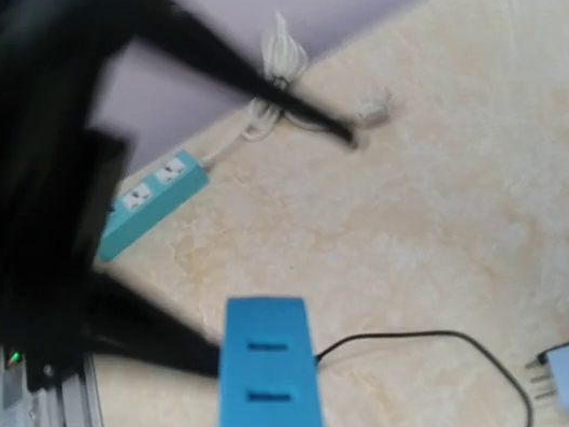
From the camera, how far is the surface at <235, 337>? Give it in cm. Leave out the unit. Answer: 9.8
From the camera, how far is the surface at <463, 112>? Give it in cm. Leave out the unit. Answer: 55.7
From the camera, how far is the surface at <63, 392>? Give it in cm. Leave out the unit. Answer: 51.3
